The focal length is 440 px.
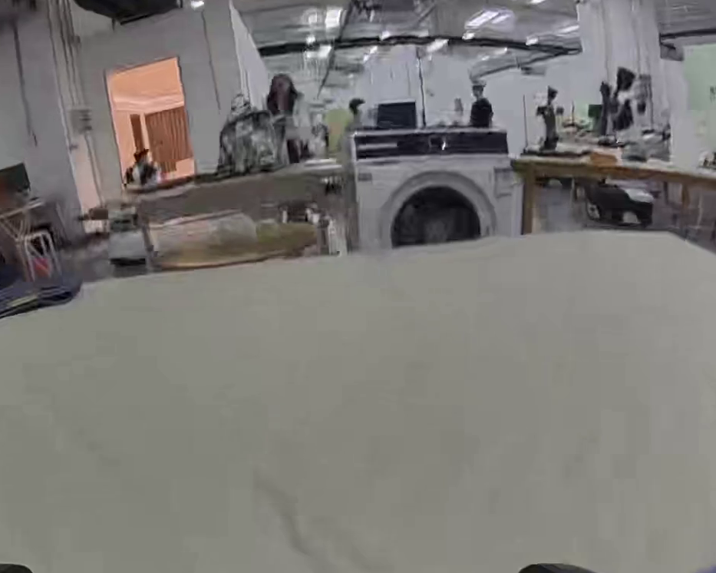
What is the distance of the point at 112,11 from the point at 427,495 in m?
6.467

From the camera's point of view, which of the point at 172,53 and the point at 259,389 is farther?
the point at 172,53

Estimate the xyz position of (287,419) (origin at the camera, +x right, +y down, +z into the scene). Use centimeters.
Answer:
(-7.3, 14.1, 44.5)

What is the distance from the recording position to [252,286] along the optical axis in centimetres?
87.1

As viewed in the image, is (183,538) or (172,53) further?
(172,53)

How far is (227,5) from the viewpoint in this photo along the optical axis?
529.2 cm

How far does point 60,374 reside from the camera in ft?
1.759

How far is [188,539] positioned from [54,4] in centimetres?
690.4

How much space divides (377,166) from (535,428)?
1.211m

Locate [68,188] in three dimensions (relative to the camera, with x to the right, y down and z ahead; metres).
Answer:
(-3.764, -1.468, 4.915)

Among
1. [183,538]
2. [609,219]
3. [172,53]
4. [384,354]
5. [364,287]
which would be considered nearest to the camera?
[183,538]

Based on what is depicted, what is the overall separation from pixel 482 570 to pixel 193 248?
1843mm

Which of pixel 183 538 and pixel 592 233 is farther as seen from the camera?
pixel 592 233

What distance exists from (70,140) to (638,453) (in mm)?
6409

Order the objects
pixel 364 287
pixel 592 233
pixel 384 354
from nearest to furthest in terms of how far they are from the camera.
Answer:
pixel 384 354
pixel 364 287
pixel 592 233

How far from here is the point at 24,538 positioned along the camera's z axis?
26.1 centimetres

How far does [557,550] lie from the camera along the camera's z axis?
0.917 ft

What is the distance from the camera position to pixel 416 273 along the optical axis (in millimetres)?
897

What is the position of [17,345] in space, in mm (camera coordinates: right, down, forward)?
(-627, 90, 636)

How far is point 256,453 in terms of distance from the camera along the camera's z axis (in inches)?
15.45

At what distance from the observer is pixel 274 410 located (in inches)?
18.12

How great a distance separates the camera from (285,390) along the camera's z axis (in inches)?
19.64

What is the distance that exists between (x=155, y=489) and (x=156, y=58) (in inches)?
260.33
